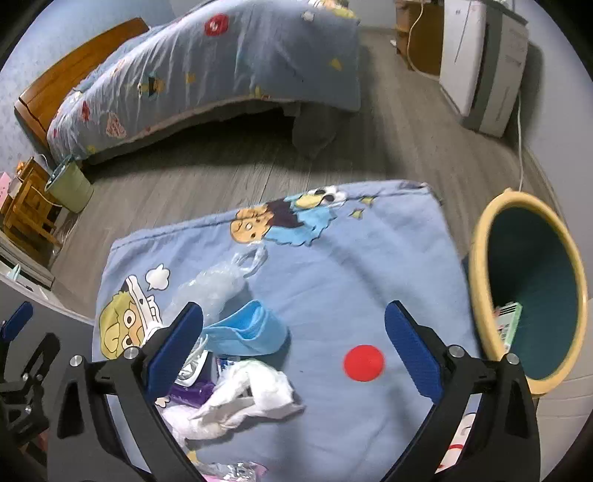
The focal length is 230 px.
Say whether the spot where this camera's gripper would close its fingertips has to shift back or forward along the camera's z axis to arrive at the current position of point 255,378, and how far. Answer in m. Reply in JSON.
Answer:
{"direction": "forward", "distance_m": 0.043}

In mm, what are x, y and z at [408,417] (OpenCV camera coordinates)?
(106, 160, 143)

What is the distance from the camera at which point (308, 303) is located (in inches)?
8.67

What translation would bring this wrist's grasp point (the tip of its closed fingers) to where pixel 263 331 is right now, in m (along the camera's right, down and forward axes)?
(-0.025, 0.035, 0.044)

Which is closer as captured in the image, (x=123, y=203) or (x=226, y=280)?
(x=226, y=280)

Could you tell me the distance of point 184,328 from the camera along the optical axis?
0.285ft

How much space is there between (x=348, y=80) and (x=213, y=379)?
604 millimetres

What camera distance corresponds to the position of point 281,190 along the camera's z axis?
60.9 cm

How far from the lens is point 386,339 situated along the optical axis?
18.4 centimetres

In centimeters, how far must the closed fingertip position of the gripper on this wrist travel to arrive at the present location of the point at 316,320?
9.2

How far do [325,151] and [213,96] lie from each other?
1.243ft

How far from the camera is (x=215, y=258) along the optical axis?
26.5 centimetres

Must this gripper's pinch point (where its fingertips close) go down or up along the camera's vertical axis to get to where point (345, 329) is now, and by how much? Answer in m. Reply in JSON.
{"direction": "down", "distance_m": 0.045}

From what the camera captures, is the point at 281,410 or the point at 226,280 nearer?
the point at 281,410

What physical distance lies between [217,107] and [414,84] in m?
0.984

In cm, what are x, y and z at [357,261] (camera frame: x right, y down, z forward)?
(6.4, 1.8, 22.2)

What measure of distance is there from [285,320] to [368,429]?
139mm

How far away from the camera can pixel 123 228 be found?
68.2cm

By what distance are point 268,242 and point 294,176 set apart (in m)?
0.413

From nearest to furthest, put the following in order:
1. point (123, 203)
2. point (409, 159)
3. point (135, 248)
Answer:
point (135, 248) < point (409, 159) < point (123, 203)

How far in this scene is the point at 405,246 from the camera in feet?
0.722

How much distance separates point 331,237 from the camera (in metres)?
0.241

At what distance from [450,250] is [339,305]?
13.8 cm

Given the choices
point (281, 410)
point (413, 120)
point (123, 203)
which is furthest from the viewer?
point (123, 203)

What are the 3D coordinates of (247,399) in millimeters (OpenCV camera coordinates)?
(-41, 138, 164)

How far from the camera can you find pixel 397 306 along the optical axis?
9.6 centimetres

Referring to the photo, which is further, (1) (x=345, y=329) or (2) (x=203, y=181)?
(2) (x=203, y=181)
